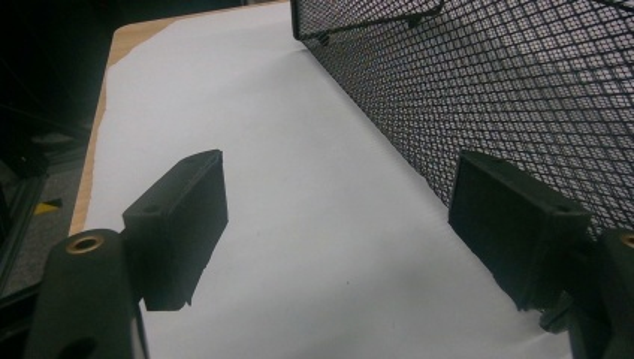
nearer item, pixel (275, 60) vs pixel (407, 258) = pixel (407, 258)
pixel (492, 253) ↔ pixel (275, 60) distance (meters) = 0.28
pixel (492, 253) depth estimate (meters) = 0.09
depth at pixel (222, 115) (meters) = 0.25
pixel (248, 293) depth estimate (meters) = 0.15
